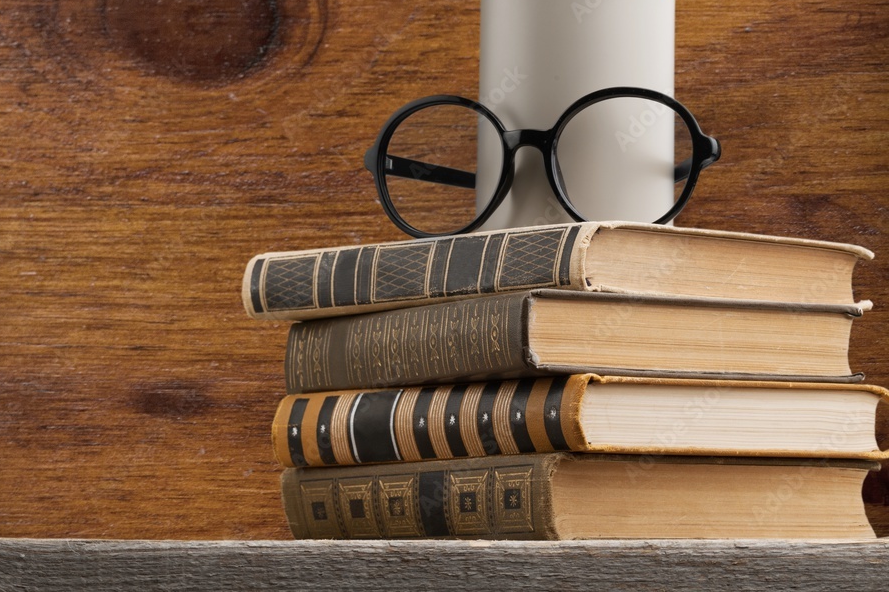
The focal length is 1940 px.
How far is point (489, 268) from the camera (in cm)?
70.8
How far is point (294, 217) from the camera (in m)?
0.92
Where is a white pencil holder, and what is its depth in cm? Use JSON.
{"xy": [567, 69], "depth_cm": 77.0}
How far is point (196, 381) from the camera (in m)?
0.90
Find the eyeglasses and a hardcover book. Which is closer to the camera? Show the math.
Eyeglasses: at (578, 158), depth ≈ 75.9 cm
Hardcover book: at (548, 267), depth ≈ 68.9 cm
Comparison: 68.9 < 75.9
Answer: hardcover book
